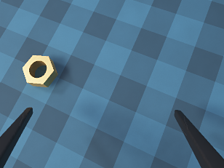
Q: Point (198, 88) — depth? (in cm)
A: I'd say 19.7 cm.
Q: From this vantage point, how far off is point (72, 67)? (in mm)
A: I'd estimate 207 mm.
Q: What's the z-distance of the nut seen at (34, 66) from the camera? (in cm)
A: Depth: 20.2 cm.
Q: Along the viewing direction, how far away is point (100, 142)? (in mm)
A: Roughly 190 mm.
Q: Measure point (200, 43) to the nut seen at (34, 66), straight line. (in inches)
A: Straight line: 6.0 in.
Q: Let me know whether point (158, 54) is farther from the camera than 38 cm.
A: No
